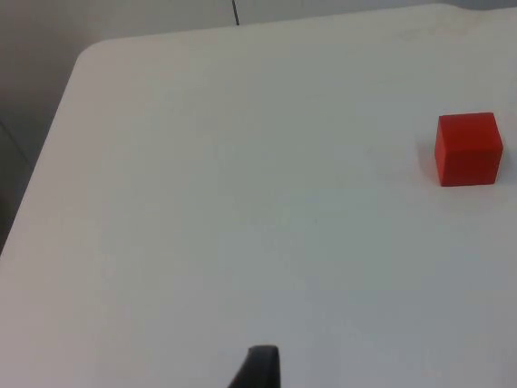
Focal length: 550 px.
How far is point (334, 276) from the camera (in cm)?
47.8
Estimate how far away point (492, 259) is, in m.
0.474
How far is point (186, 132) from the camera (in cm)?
62.4
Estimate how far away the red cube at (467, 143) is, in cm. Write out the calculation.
True size ≈ 6.5 cm
Opposite edges: (466, 114), (470, 184)
Size in pixels = √((470 − 466)² + (184 − 114)²) = 70 px
Depth = focal length × true size ÷ size in pixels = 550 × 6.5 ÷ 70 = 51.1 cm
